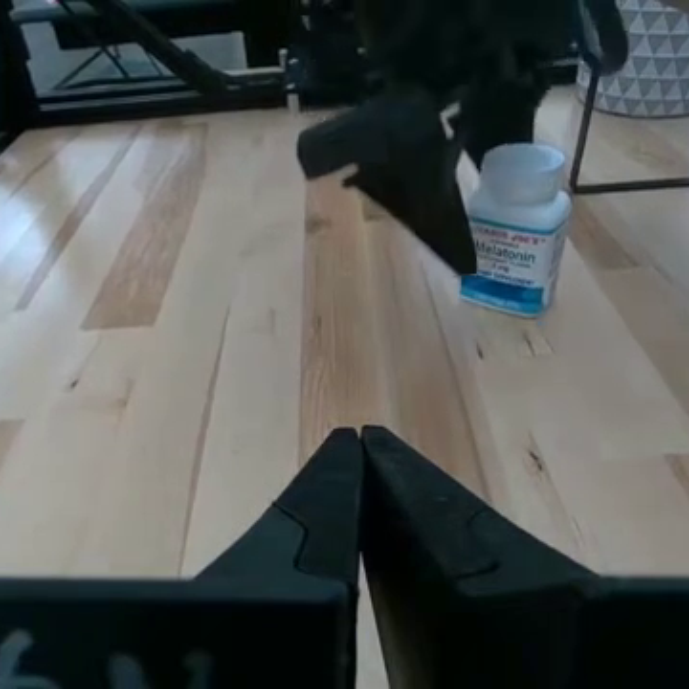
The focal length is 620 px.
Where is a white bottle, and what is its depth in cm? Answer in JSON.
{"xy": [519, 207], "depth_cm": 31.0}
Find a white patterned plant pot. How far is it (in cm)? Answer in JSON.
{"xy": [668, 85], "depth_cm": 54.7}
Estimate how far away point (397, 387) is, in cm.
30.9
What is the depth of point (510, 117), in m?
0.329
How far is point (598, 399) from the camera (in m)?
0.292
